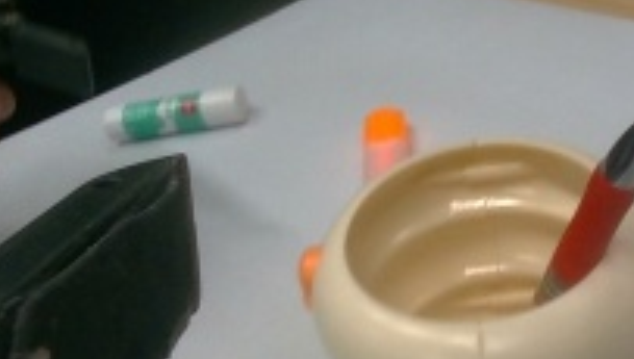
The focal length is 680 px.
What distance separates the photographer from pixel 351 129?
44.4 cm

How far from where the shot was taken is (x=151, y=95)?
57.3 cm

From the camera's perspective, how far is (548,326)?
154 mm

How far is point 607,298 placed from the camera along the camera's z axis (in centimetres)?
15.6

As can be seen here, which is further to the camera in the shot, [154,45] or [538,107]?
[154,45]

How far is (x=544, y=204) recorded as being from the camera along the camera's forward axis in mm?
225

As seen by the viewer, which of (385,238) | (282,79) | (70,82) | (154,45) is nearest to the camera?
(385,238)

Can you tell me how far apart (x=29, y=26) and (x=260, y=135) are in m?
0.169

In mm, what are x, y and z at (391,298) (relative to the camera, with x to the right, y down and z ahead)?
(27, 41, 237)

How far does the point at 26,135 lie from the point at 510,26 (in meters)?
0.382

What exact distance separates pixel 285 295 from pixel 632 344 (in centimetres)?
20.1

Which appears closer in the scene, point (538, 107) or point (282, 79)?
point (538, 107)

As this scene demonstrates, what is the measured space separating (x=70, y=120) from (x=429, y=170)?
414mm

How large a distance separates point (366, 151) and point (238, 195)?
8.2 centimetres

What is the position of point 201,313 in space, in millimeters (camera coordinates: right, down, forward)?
(-53, 64, 345)

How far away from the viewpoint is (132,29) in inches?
43.71

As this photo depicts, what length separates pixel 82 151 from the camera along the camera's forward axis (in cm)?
52.1

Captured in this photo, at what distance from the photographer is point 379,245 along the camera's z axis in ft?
0.741

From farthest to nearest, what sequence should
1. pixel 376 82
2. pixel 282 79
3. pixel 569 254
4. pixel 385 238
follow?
pixel 282 79 → pixel 376 82 → pixel 385 238 → pixel 569 254

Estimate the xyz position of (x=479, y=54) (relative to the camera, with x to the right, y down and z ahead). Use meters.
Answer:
(0.119, -0.091, 0.482)

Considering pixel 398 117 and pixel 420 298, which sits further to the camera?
pixel 398 117

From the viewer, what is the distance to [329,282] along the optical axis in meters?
0.191
